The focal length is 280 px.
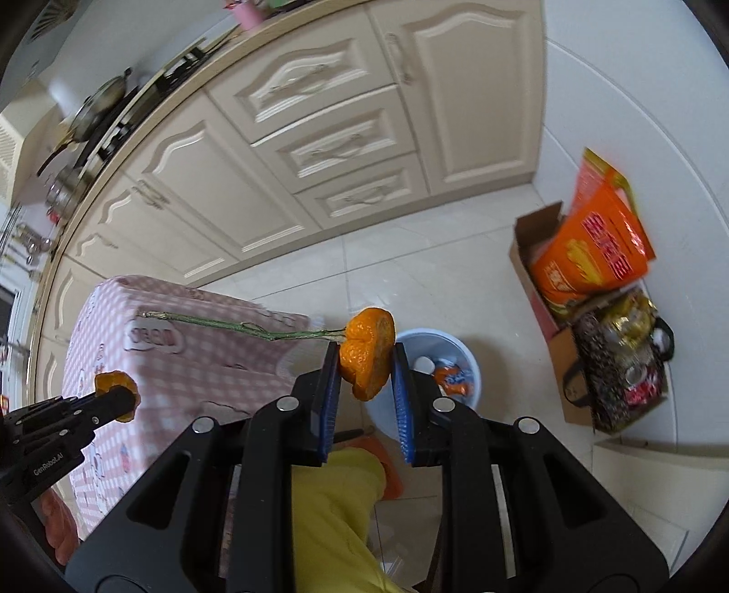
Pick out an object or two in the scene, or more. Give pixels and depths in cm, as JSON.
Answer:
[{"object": "pale blue trash bin", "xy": [469, 365], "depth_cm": 54.5}, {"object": "tiled floor", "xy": [401, 269], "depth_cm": 94.4}, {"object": "stemmed tangerine peel", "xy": [367, 357], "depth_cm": 10.1}]

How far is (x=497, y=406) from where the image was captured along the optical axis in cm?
67.4

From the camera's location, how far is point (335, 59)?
0.466 m

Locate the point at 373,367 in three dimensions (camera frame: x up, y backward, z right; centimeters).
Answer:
(-3.3, -10.2, 0.3)

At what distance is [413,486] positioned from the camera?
652 millimetres

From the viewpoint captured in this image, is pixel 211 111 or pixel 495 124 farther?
pixel 495 124

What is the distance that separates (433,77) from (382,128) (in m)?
0.194

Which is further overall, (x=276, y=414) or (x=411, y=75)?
(x=411, y=75)

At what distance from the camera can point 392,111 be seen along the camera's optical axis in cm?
60.5

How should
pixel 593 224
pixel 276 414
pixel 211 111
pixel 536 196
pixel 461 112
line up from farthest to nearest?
pixel 536 196, pixel 461 112, pixel 211 111, pixel 593 224, pixel 276 414

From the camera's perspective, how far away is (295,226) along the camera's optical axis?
982 mm

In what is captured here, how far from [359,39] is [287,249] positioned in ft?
2.767

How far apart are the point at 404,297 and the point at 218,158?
70.7cm

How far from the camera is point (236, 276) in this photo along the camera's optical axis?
1216 mm

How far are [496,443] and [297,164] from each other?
79.3 centimetres

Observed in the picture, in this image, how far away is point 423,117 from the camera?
0.629 metres

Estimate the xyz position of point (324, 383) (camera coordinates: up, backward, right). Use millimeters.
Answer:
(-35, -91, -14)

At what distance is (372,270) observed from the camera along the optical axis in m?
0.980
